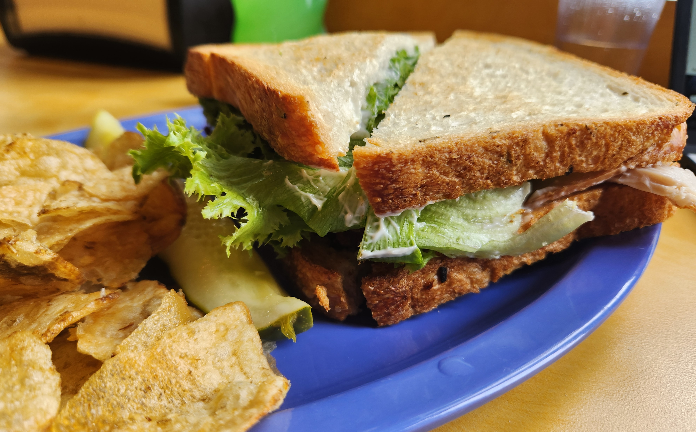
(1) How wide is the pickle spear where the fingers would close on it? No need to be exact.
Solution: approximately 23 millimeters
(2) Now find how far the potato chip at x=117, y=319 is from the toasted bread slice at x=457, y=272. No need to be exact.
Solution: approximately 98 millimeters
